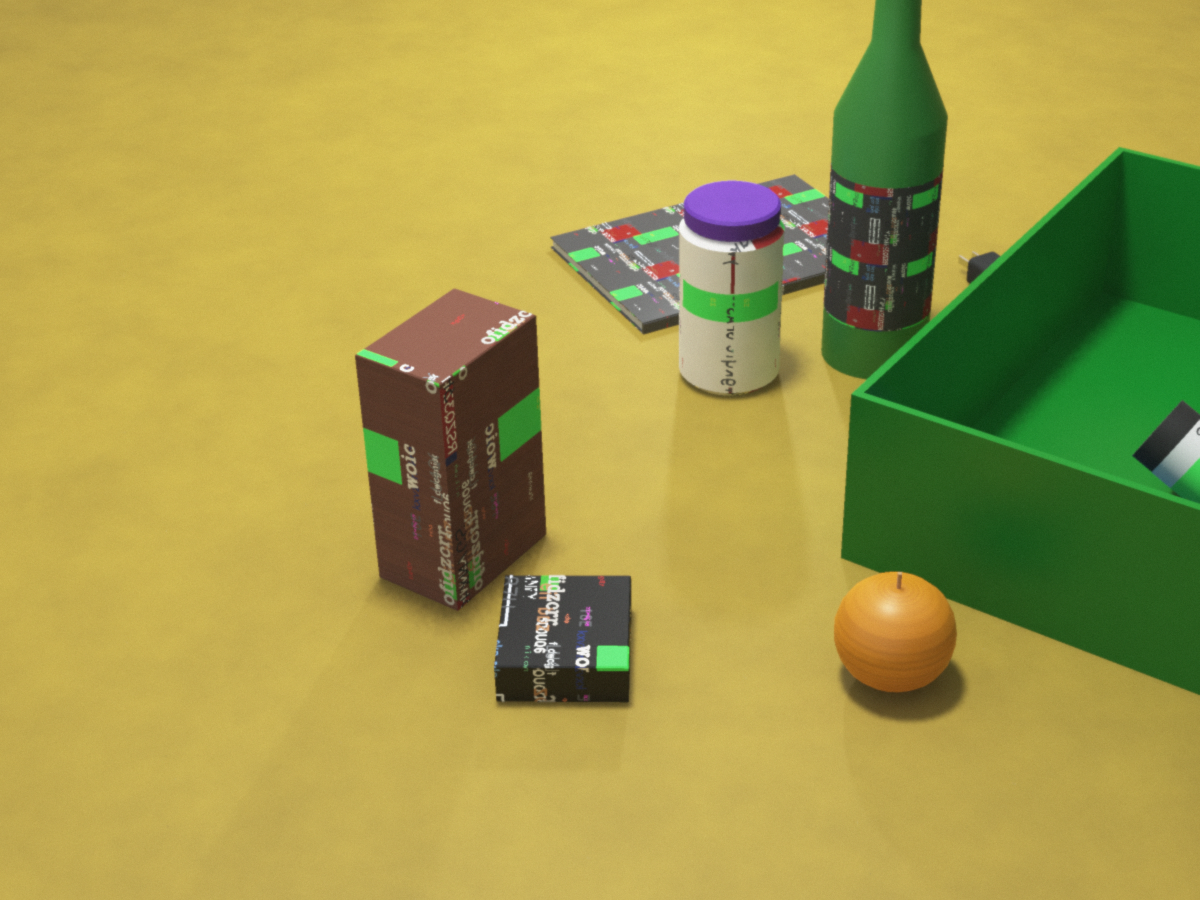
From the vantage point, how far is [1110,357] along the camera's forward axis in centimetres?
133.8

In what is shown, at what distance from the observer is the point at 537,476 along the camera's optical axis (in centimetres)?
115.0

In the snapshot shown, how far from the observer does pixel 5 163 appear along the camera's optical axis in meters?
1.66

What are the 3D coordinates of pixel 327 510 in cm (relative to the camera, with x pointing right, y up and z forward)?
(-17.6, -3.9, 120.9)

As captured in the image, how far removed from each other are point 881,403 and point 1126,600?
17.5cm

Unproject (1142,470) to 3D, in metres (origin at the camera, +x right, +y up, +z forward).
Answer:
(0.354, -0.013, 1.221)

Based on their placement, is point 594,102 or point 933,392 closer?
point 933,392

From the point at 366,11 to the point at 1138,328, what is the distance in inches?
36.64

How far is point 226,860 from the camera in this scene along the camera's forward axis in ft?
3.14

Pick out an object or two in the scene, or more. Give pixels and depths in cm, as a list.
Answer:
- box [564,639]: 105.5 cm

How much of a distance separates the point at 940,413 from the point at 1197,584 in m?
0.24

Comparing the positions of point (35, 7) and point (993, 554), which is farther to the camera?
point (35, 7)

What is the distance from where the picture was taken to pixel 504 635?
1.06 meters

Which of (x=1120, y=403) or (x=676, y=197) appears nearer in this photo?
(x=1120, y=403)

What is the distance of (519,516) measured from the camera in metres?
1.15

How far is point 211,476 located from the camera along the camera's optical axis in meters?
1.24

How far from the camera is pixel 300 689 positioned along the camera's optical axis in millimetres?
1065

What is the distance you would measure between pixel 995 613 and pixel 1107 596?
7.6 cm
